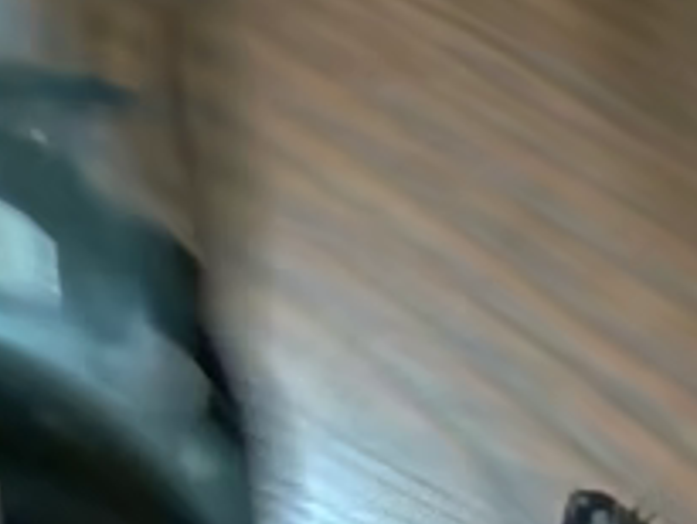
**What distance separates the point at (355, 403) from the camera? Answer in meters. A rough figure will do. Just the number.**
0.26

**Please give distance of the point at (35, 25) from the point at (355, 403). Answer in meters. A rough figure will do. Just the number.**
0.13

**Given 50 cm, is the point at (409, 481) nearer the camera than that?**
Yes

